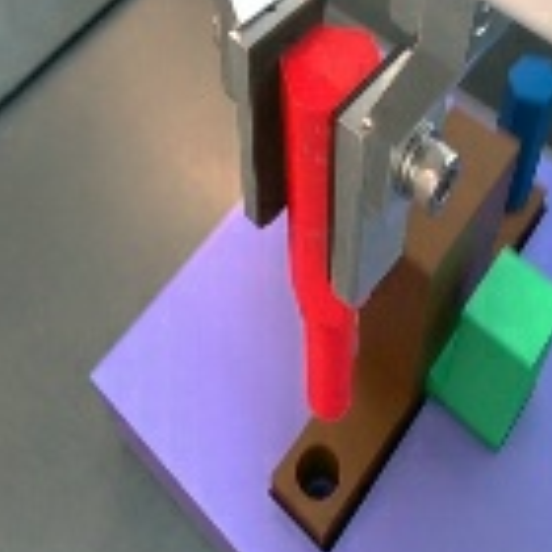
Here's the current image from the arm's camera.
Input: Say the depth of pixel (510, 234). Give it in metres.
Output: 0.304 metres
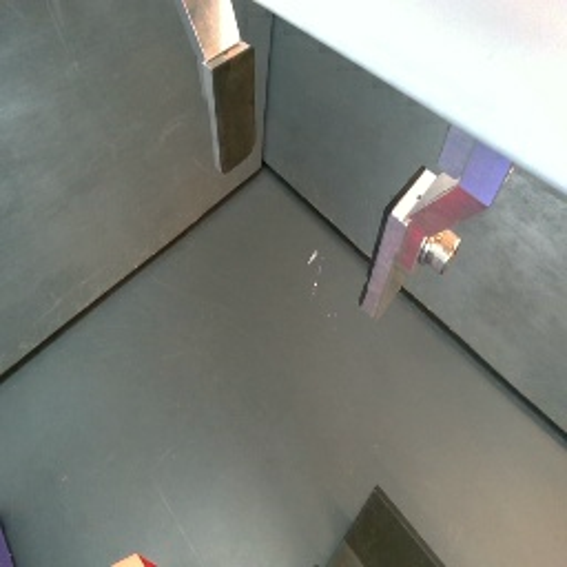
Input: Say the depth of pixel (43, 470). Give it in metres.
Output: 0.271 metres
